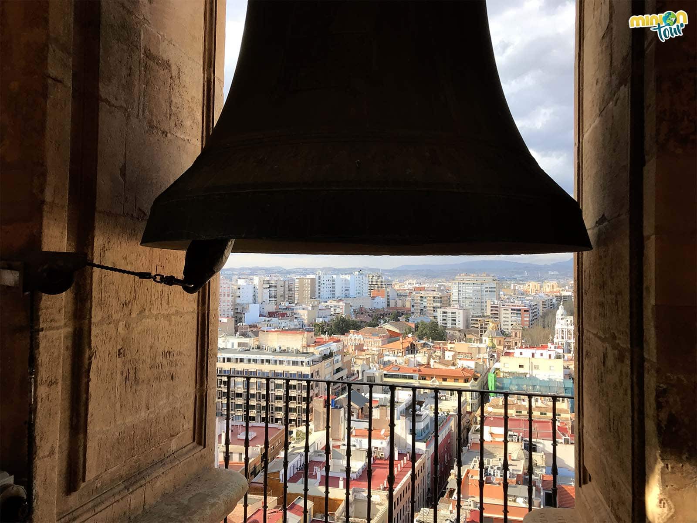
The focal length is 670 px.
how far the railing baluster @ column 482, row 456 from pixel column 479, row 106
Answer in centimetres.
198.0 cm

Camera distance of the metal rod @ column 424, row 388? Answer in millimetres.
3416 mm

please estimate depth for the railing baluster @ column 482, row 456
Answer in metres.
3.335 m

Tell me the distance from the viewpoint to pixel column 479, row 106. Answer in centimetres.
199.1 cm

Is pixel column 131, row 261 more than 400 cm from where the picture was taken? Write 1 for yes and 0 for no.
0

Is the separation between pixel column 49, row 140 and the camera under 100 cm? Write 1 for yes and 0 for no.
0

